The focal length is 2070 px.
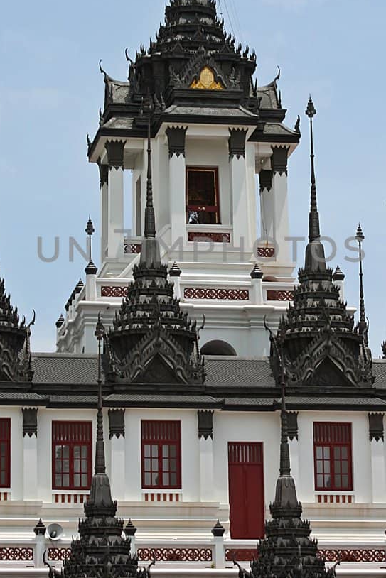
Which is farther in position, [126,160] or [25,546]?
[126,160]

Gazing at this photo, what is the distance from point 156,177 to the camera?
76871mm

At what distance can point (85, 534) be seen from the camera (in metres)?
57.1

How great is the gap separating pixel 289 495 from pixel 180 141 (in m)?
20.2

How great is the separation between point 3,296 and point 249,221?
12.1 metres

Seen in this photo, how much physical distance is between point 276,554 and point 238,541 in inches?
167

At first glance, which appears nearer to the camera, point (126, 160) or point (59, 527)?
point (59, 527)

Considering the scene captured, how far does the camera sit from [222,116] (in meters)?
75.3

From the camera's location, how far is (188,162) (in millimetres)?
76732

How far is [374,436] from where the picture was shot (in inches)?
2560

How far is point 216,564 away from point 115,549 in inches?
183

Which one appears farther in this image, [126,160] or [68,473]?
[126,160]

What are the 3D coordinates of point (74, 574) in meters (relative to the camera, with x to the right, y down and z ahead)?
(-3.21, 7.72, 56.09)

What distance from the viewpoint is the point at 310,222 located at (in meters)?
72.5

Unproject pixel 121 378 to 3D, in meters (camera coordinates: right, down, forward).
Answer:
(-2.23, 2.77, 64.33)

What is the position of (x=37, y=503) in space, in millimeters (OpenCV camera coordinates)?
(-4663, 6418, 62035)

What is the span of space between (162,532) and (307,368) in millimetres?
7484

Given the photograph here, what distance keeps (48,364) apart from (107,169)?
566 inches

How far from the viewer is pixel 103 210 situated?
254 ft

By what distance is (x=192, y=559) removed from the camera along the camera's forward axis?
61.1 metres

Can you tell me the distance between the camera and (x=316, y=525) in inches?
2499
